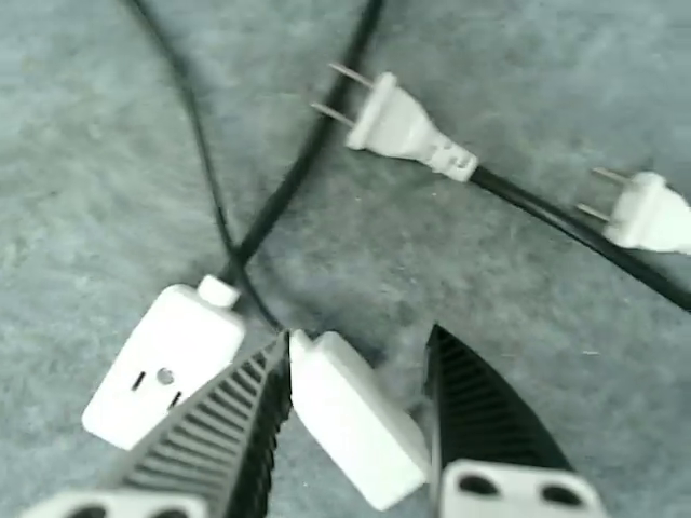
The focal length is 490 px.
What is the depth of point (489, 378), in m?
0.106
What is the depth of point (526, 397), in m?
0.164
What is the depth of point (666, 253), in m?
0.156
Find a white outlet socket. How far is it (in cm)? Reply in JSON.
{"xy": [356, 414], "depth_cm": 14.1}
